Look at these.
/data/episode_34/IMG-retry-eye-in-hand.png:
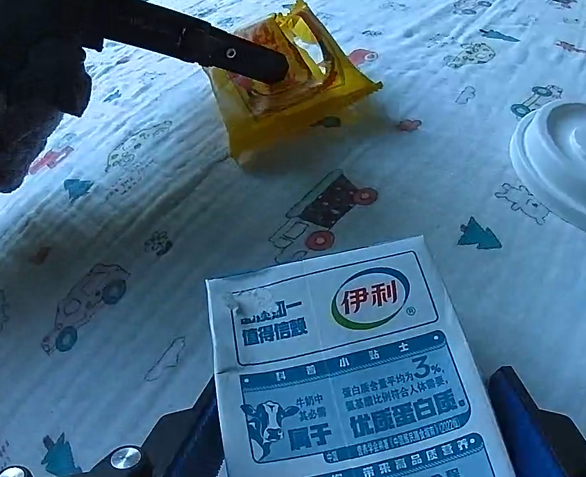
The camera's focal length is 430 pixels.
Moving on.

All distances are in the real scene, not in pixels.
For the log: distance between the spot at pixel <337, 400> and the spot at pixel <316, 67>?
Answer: 18.2 centimetres
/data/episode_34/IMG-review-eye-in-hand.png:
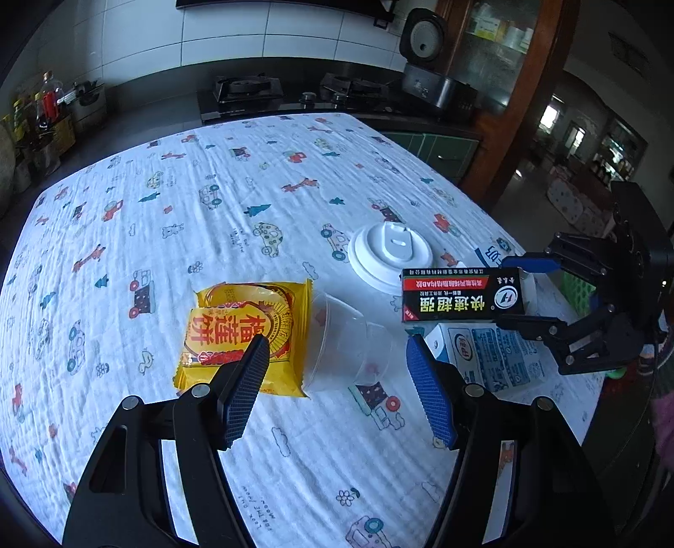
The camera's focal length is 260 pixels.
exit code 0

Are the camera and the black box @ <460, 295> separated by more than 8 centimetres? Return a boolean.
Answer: True
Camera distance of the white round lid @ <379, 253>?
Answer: 24.3 centimetres
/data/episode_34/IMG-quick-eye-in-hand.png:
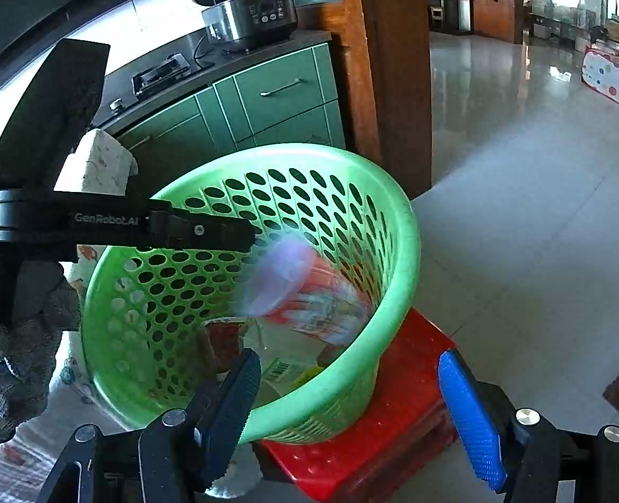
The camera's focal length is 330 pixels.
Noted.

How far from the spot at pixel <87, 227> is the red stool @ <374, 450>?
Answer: 35.6 centimetres
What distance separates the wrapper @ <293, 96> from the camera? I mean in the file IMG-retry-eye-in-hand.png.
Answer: 21.6 centimetres
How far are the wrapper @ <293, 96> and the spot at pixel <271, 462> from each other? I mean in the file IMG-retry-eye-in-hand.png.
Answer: 18.0 centimetres
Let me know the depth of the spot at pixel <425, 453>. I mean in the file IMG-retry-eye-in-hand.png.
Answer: 8.1 centimetres
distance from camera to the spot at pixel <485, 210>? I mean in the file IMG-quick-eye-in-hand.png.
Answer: 122.4 centimetres
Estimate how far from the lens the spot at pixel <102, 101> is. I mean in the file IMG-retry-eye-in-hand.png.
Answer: 31.0 centimetres
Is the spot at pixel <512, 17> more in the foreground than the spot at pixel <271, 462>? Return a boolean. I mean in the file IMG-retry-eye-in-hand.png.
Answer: False
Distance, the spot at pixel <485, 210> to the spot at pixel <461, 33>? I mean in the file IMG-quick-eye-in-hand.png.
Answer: 433.1 centimetres
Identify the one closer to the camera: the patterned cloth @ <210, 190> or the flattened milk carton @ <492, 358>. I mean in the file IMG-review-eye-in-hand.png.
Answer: The flattened milk carton
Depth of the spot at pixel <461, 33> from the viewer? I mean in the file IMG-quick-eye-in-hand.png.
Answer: 374.5 centimetres
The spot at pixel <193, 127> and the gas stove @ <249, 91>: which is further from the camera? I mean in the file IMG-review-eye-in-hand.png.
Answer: The gas stove @ <249, 91>
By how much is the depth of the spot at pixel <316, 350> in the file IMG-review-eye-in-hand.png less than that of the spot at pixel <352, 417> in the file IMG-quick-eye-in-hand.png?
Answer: 17.0 centimetres
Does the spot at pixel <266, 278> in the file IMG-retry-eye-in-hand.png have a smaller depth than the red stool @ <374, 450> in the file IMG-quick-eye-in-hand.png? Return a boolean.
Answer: True
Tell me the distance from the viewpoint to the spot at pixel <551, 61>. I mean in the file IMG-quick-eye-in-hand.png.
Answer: 269.9 centimetres
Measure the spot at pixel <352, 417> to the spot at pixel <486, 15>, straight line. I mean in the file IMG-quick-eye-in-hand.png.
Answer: 536.2 centimetres
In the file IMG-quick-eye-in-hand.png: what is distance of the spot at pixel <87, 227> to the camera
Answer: 10.9 centimetres
